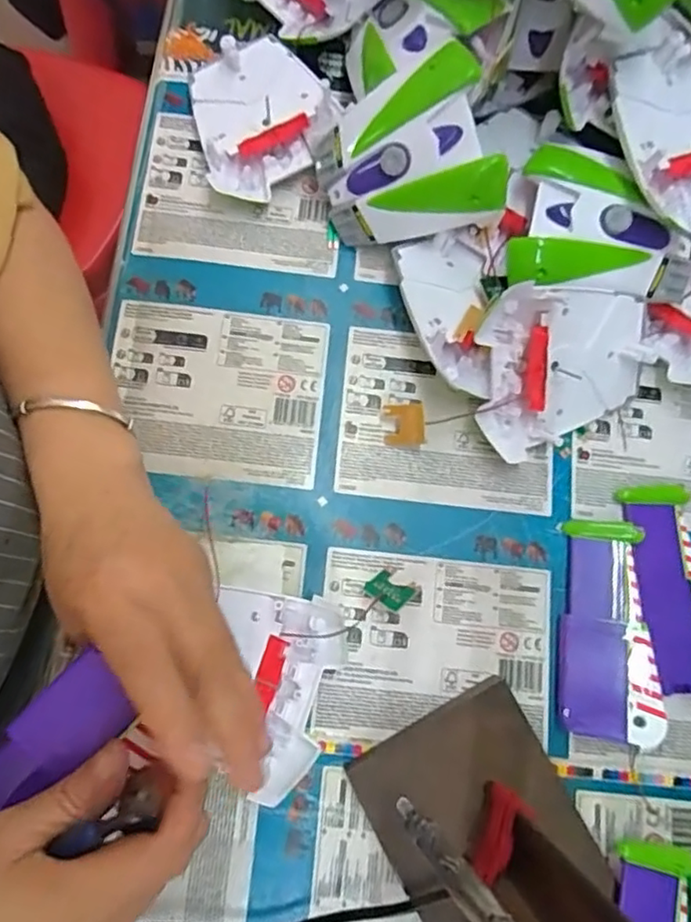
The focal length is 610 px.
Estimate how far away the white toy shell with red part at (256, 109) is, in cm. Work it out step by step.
Edges: (306, 64), (209, 183)
True size ≈ 10.4 cm
Apparent size = √((306 - 209)² + (183 - 64)²) = 154 px
Depth = focal length · true size / apparent size = 610 · 10.4 / 154 = 41.2 cm
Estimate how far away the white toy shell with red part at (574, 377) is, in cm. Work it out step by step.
Edges: (517, 283), (517, 464)
True size ≈ 10.7 cm
Apparent size = 464 - 283 = 181 px
Depth = focal length · true size / apparent size = 610 · 10.7 / 181 = 36.1 cm
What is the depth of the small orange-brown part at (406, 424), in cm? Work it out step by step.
Edges: (407, 401), (407, 448)
True size ≈ 2.9 cm
Apparent size = 448 - 401 = 47 px
Depth = focal length · true size / apparent size = 610 · 2.9 / 47 = 37.6 cm
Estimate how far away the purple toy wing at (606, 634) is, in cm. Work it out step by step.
Edges: (613, 521), (612, 742)
True size ≈ 12.6 cm
Apparent size = √((613 - 612)² + (742 - 521)²) = 221 px
Depth = focal length · true size / apparent size = 610 · 12.6 / 221 = 34.8 cm
